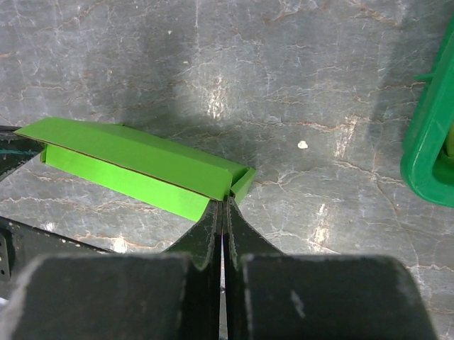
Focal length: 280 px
Quick sanity check: is the paper box located at (175,177) closer than 1 cm to the end effector tips?
(A) Yes
(B) No
(B)

